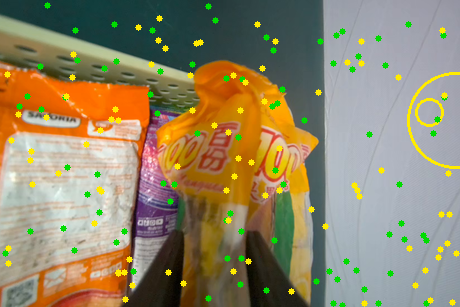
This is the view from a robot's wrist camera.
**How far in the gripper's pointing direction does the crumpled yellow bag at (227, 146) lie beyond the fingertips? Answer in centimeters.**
1.1 cm

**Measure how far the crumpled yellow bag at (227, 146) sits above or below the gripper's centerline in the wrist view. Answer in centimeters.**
up by 4.6 cm

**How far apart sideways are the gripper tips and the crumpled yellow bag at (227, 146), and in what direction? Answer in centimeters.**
right by 0.7 cm

